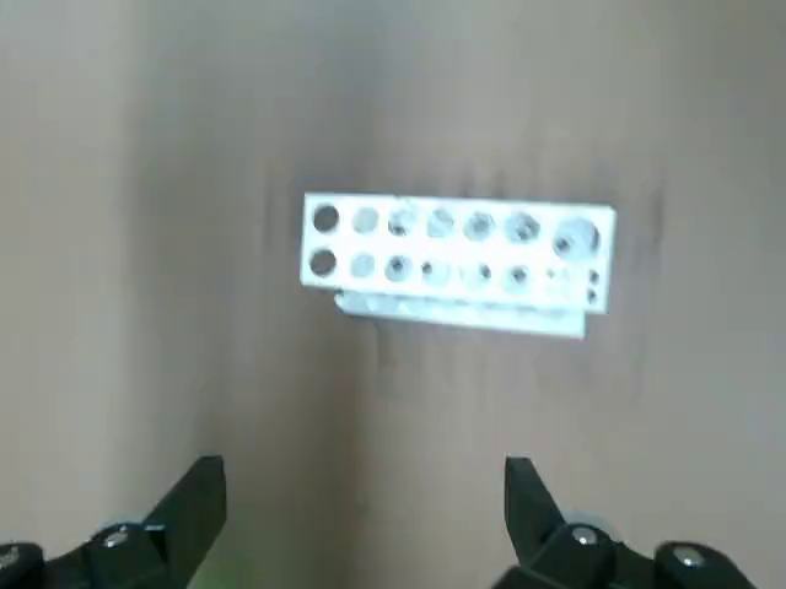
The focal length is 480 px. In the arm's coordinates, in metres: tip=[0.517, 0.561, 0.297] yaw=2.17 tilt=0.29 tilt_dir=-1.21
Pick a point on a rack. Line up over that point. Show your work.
Rack: at (455, 260)
Where the gripper would land: (475, 341)
Error right in the picture ≈ -0.003 m
Error up in the picture ≈ 0.071 m
Picture right, in the arm's axes = (cos(yaw), sin(yaw)) = (cos(2.17), sin(2.17)) = (-0.564, 0.826)
Picture up, in the arm's axes = (-sin(yaw), cos(yaw)) = (-0.826, -0.564)
Move = error right × picture right + error up × picture up = -0.003 × (-0.564, 0.826) + 0.071 × (-0.826, -0.564) = (-0.057, -0.043) m
Goal = tip + move = (0.517, 0.561) + (-0.057, -0.043) = (0.460, 0.518) m
Length of the move = √((-0.057)² + (-0.043)²) = 0.071 m
Lined up already (within 0.02 m)? 0.071 ≥ 0.02, so no
